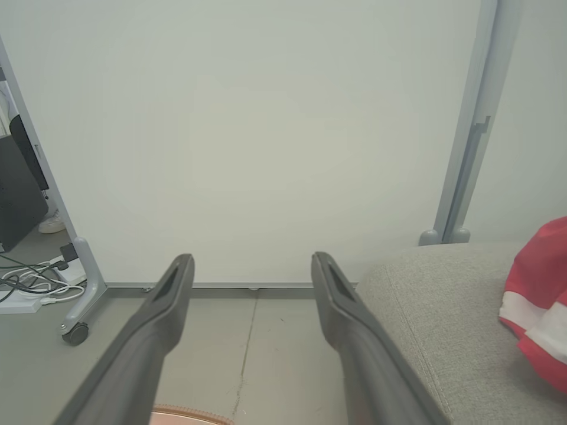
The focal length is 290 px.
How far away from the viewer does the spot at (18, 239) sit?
1.276 m

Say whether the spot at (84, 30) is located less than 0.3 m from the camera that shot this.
No

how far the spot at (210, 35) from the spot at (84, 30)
0.263 m

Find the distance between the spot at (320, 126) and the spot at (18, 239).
1.567 m

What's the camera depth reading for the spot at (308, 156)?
0.689 m

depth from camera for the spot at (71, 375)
0.628 m

